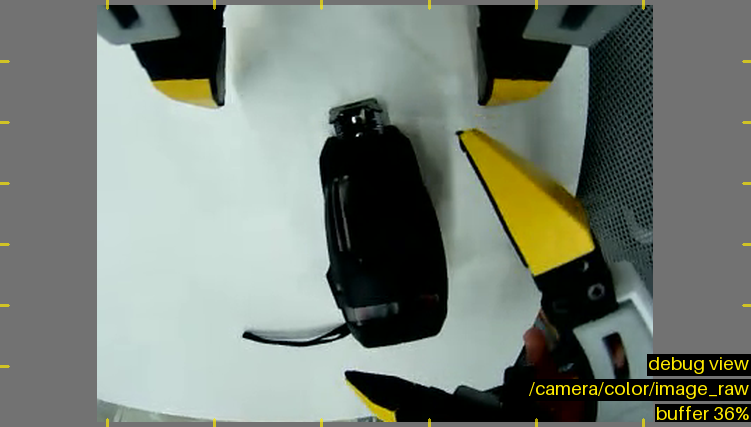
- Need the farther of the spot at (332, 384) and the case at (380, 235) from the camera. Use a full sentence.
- Of the spot at (332, 384) and the case at (380, 235), the more distant from the viewpoint is the spot at (332, 384).
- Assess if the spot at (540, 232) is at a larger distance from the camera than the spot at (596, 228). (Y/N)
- N
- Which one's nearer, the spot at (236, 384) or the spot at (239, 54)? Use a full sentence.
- Out of the spot at (236, 384) and the spot at (239, 54), closest to the camera is the spot at (239, 54).
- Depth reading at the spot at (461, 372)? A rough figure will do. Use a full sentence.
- The depth of the spot at (461, 372) is 13 in.
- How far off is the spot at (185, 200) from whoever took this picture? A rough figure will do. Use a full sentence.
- The photo places the spot at (185, 200) at a depth of 6 in.
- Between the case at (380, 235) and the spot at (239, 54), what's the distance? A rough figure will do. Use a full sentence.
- The distance of the case at (380, 235) from the spot at (239, 54) is about 4 in.
